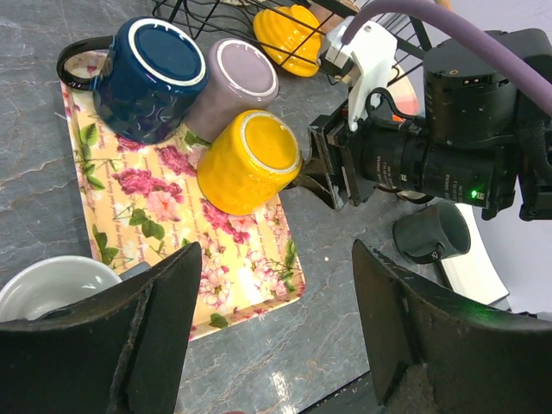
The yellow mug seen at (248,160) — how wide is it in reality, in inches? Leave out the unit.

3.1

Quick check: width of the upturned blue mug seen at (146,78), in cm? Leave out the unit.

11.2

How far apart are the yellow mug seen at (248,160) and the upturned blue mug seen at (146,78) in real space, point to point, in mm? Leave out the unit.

108

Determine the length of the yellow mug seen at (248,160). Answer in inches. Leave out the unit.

4.4

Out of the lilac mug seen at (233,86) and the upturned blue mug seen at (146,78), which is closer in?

upturned blue mug

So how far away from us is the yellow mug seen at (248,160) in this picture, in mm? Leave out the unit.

305

